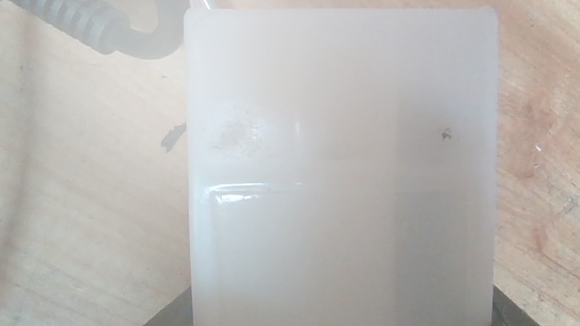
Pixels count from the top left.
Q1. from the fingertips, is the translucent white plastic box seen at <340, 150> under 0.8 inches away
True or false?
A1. false

